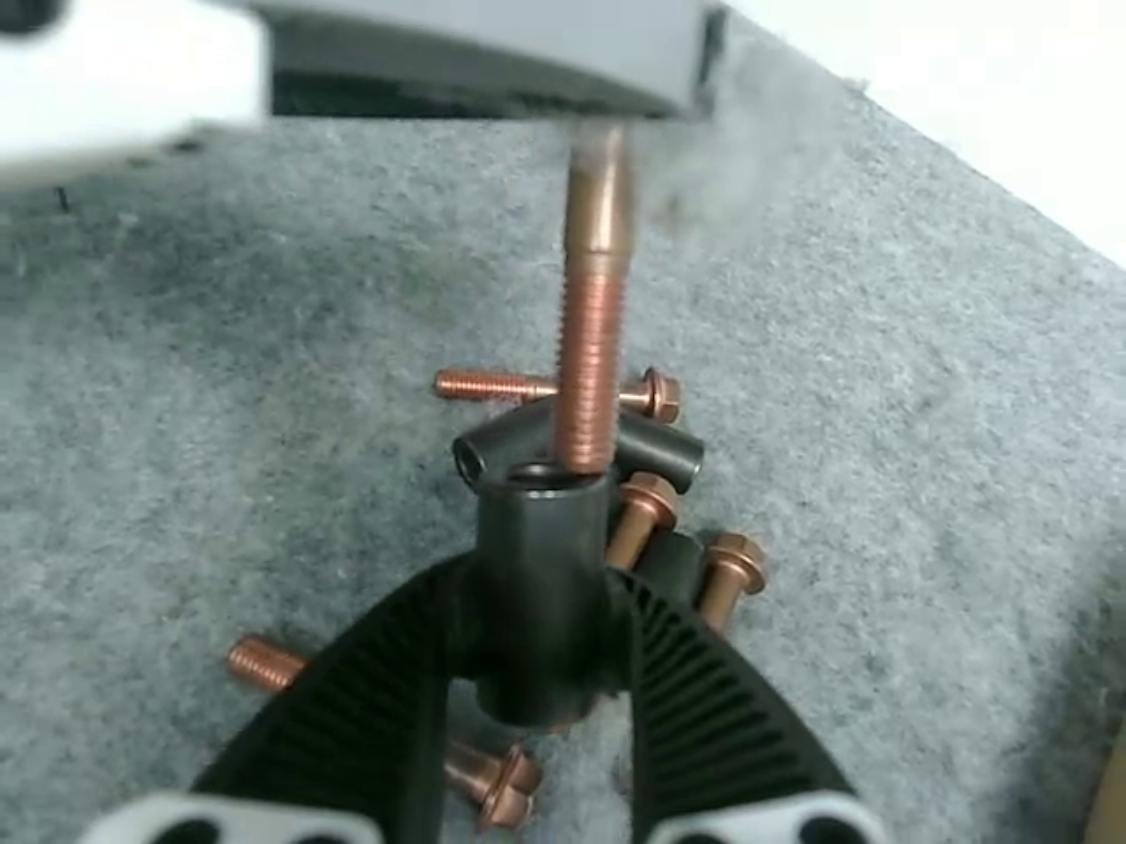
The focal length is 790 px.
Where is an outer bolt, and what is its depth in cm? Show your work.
Location: (646, 493)
Edge pixels: (636, 561), (654, 475)
Apparent size = √((654 − 636)² + (561 − 475)²) = 88 px
Real size ≈ 2.5 cm
Distance = focal length × real size / apparent size = 790 × 2.5 / 88 = 22.4 cm
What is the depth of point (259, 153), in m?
0.278
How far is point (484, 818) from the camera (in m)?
0.159
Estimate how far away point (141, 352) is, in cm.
21.5
